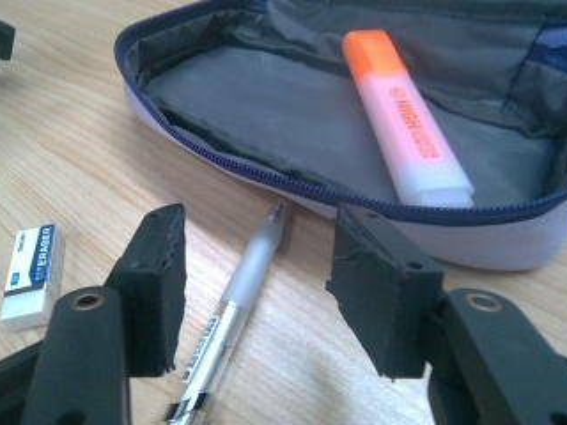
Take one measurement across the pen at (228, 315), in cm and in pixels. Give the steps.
Actual size ≈ 1.1 cm
Edges: (216, 310), (245, 323)
Apparent size = √((245 - 216)² + (323 - 310)²) = 32 px
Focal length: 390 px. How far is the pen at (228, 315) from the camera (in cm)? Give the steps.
Depth = focal length × actual size / apparent size = 390 × 1.1 / 32 = 13.4 cm
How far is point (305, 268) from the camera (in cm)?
15.3
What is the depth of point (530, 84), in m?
0.175
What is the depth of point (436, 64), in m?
0.202
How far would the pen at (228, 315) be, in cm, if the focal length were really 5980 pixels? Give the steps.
Depth = focal length × actual size / apparent size = 5980 × 1.1 / 32 = 205.6 cm
